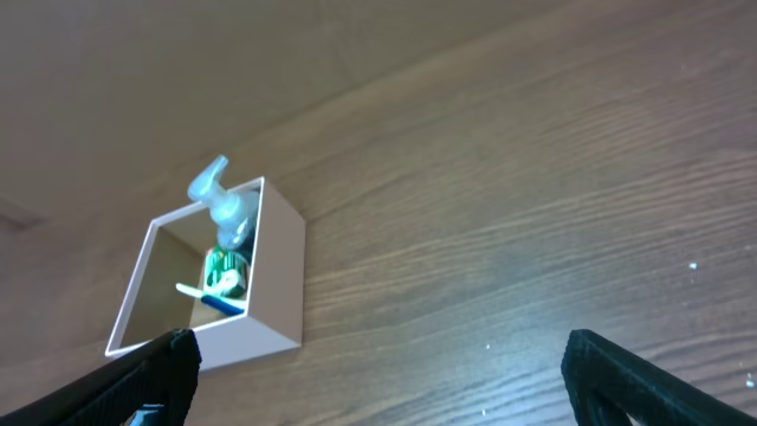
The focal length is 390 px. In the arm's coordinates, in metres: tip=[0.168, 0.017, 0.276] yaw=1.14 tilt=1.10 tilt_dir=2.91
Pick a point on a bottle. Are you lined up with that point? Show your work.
Bottle: pixel (232, 206)
Going straight down, the gripper lands: below the image
Error right in the image ≈ -0.243 m
Error up in the image ≈ 0.232 m
Image right, in the arm's axes = (cos(yaw), sin(yaw)) = (cos(1.14), sin(1.14)) = (0.418, 0.909)
Image up, in the arm's axes = (-sin(yaw), cos(yaw)) = (-0.909, 0.418)
Move = error right × image right + error up × image up = -0.243 × (0.418, 0.909) + 0.232 × (-0.909, 0.418) = (-0.312, -0.124) m
Target = tip + move = (0.168, 0.017) + (-0.312, -0.124) = (-0.144, -0.107) m
Length of the move = √((-0.312)² + (-0.124)²) = 0.336 m
Lined up (within 0.02 m)? 0.336 ≥ 0.02, so no
